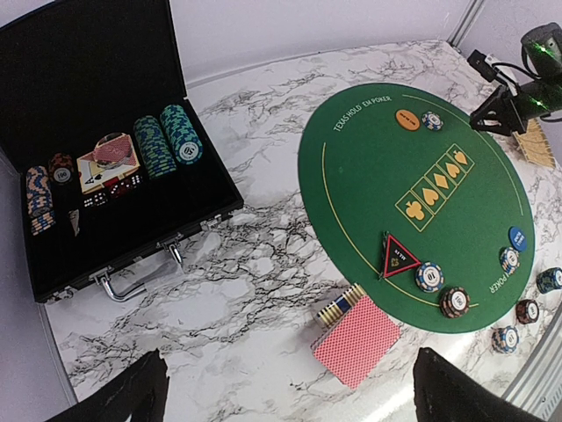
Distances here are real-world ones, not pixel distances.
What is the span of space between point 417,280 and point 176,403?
13.20 inches

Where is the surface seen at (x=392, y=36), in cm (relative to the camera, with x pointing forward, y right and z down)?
(63.5, 27.5, -46.5)

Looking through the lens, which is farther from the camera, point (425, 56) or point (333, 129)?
point (425, 56)

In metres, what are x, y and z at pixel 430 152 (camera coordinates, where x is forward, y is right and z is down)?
(0.476, 0.257, -0.114)

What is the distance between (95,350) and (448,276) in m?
0.48

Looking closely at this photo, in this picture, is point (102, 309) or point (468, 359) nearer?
point (102, 309)

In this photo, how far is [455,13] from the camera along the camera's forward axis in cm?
64.2

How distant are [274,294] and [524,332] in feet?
1.37

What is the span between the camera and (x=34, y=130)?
0.30m

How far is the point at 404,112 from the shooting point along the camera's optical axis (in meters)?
0.51

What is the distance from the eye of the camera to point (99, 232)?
32.9 centimetres

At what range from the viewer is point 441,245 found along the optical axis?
0.40m

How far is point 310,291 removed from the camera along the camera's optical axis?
350 mm

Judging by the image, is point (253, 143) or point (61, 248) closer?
point (61, 248)

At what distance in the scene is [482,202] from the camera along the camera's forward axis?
0.45 metres

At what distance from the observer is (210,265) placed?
348mm

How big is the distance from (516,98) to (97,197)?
0.63 metres
